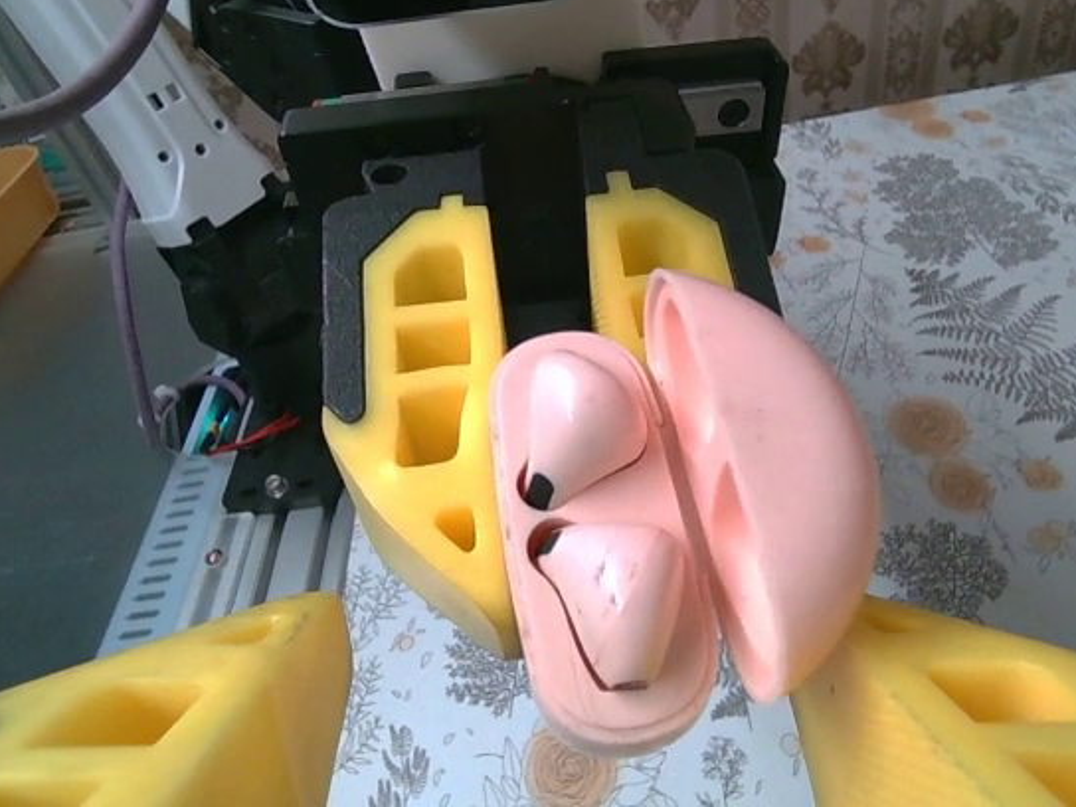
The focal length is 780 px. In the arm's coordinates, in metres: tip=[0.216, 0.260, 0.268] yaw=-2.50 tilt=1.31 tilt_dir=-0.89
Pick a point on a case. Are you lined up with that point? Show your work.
Case: at (602, 699)
Where the gripper would land if lowered straight down: (567, 626)
Gap right in the picture ≈ 0.005 m
Gap up in the picture ≈ -0.013 m
Picture right, in the arm's axes = (cos(yaw), sin(yaw)) = (cos(-2.50), sin(-2.50)) = (-0.801, -0.598)
Picture up, in the arm's axes = (-sin(yaw), cos(yaw)) = (0.598, -0.801)
Move = gap right × picture right + gap up × picture up = 0.005 × (-0.801, -0.598) + (-0.013) × (0.598, -0.801) = (-0.012, 0.007) m
Target = tip + move = (0.216, 0.260) + (-0.012, 0.007) = (0.204, 0.267) m
Length of the move = √((-0.012)² + 0.007²) = 0.014 m
Lined up (within 0.02 m)? 0.014 < 0.02, so yes
